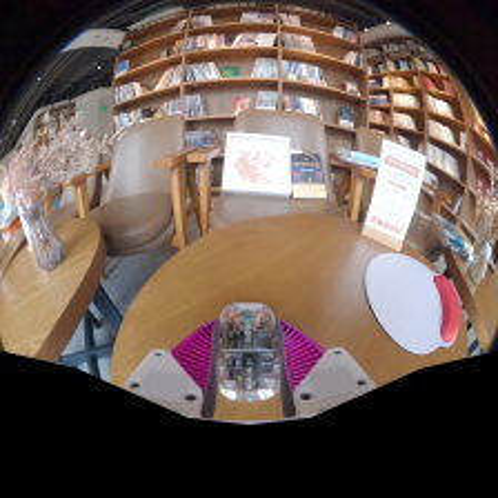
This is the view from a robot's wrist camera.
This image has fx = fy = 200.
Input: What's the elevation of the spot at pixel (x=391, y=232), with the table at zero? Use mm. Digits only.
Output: 28
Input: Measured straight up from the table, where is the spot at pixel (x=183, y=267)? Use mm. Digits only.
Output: 0
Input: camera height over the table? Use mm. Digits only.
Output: 198
